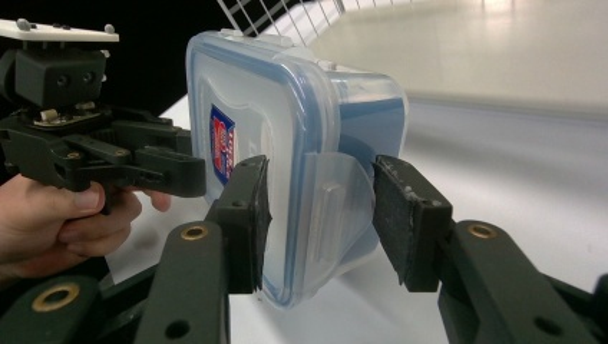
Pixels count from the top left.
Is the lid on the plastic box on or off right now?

The lid is on the box.

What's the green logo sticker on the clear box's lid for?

The sticker on the lid is red and blue, not green.

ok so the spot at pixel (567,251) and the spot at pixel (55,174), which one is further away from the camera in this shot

The spot at pixel (55,174).

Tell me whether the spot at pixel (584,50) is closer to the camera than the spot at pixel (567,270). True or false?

False.

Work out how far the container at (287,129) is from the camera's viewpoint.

9.5 centimetres.

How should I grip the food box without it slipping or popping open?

Squeeze it gently and evenly across its lid and base, keeping the jaws from prying up the side flap.

